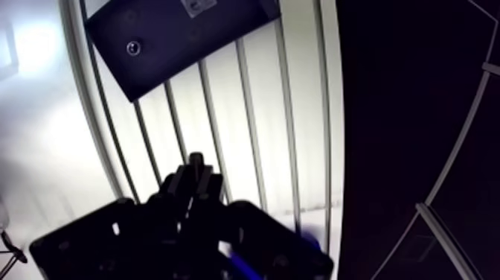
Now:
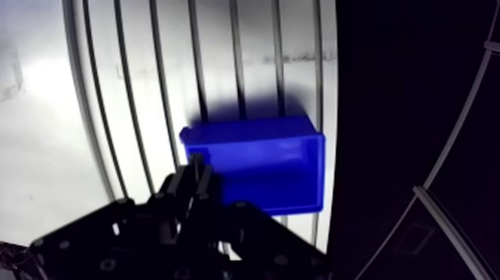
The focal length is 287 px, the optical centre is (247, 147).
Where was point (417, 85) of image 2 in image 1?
[417, 113]
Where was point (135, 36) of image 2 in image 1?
hidden
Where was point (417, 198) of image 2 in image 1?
[419, 214]
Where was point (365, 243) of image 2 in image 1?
[372, 255]
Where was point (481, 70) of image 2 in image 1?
[479, 91]
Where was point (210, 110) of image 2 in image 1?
hidden
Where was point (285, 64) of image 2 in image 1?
[301, 213]
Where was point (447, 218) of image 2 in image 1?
[446, 235]
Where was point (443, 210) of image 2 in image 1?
[443, 226]
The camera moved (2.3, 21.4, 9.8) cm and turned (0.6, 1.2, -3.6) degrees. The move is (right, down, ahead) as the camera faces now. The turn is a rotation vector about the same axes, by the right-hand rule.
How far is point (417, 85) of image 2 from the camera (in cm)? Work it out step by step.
Match in image 1: (417, 113)
Lens distortion: too large to triangulate
Estimated depth ≈ 127.7 cm
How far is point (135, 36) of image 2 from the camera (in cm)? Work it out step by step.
Match in image 1: hidden, so can't triangulate
Estimated depth ≈ 32.3 cm
